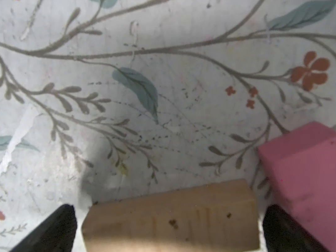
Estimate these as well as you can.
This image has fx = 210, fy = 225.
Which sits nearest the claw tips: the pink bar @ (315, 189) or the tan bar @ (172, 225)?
The tan bar
